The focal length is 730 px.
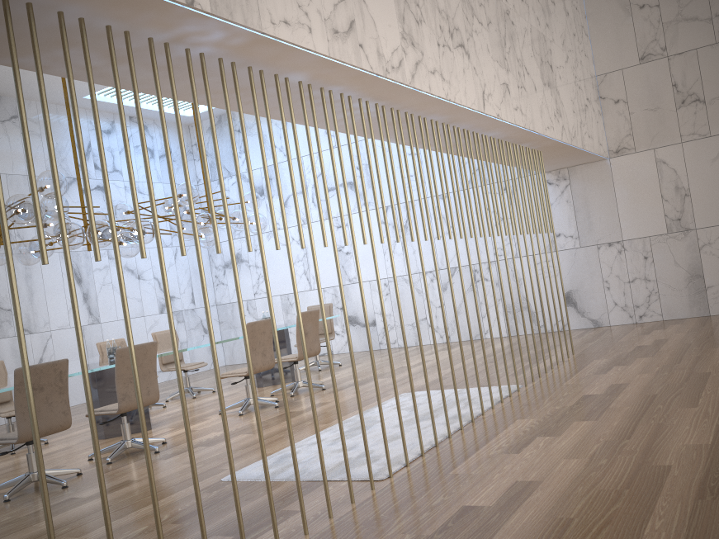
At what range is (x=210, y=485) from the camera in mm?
5040

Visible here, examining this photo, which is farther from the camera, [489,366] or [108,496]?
[489,366]

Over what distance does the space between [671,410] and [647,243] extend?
618 centimetres

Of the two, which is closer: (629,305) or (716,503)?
(716,503)

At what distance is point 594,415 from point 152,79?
3823 millimetres

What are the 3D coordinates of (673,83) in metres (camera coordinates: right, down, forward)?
(4.48, -2.65, 10.58)

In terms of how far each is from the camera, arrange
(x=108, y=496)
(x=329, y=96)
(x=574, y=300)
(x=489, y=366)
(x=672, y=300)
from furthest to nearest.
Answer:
(x=574, y=300) → (x=672, y=300) → (x=489, y=366) → (x=108, y=496) → (x=329, y=96)

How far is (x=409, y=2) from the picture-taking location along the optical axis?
5208mm

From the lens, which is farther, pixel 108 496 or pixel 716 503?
pixel 108 496

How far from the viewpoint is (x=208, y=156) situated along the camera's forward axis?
14.8 m

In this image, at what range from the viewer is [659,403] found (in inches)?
216

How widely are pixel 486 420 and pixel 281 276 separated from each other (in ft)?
28.7

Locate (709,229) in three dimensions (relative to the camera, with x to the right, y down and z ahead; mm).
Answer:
(4943, -559, 10464)

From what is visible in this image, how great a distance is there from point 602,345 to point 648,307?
7.17ft

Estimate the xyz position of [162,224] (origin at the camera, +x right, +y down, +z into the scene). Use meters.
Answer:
(-3.78, -0.87, 13.96)

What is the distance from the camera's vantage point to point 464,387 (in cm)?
756

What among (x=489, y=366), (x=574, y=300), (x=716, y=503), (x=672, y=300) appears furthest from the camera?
(x=574, y=300)

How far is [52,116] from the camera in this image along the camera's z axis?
1212 centimetres

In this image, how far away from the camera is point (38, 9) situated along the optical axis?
2.90 meters

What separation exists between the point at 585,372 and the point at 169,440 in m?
4.17

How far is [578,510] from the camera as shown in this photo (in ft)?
11.4

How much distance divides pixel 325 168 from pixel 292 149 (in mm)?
826

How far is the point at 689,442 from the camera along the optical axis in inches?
171
